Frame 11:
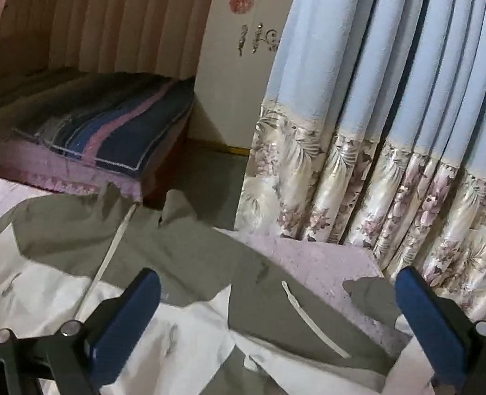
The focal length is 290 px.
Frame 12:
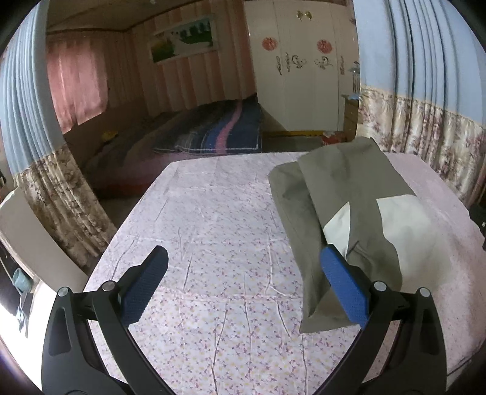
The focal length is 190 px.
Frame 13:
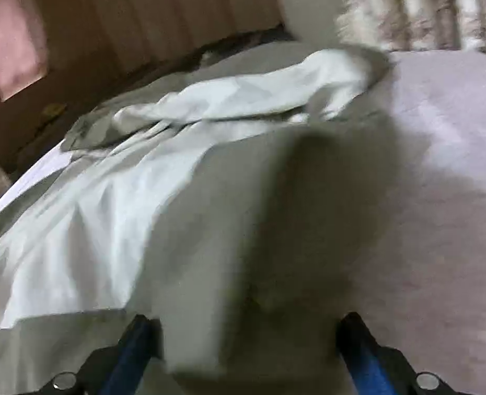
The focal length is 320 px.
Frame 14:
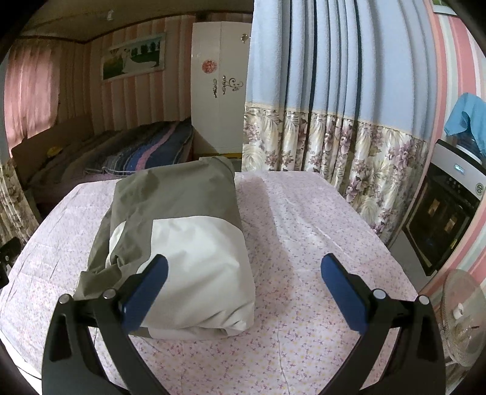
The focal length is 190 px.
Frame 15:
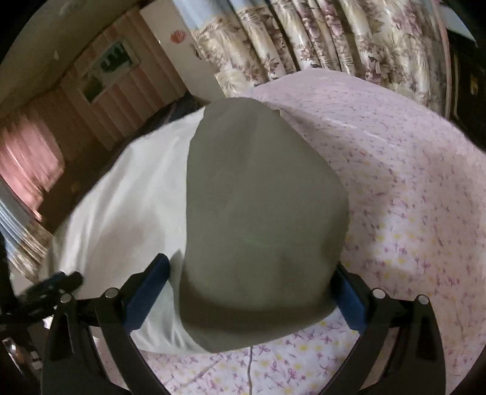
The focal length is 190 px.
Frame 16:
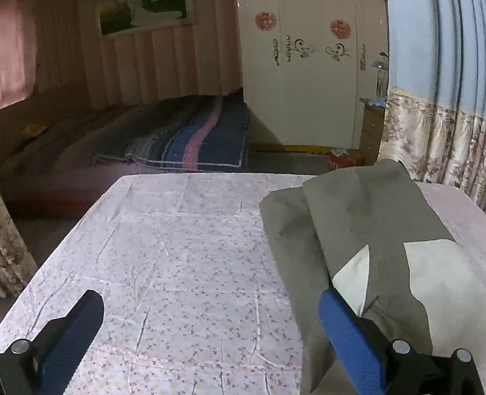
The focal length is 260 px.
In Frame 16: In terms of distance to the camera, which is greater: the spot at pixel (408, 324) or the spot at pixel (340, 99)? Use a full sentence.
Of the two, the spot at pixel (408, 324) and the spot at pixel (340, 99), the farther is the spot at pixel (340, 99).
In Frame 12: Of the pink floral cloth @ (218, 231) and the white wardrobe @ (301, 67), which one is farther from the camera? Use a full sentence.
Of the white wardrobe @ (301, 67) and the pink floral cloth @ (218, 231), the one farther from the camera is the white wardrobe.
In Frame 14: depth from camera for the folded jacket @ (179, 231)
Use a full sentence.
The folded jacket @ (179, 231) has a depth from the camera of 24.7 centimeters.
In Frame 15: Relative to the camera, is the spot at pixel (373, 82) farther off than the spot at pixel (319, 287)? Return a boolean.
true
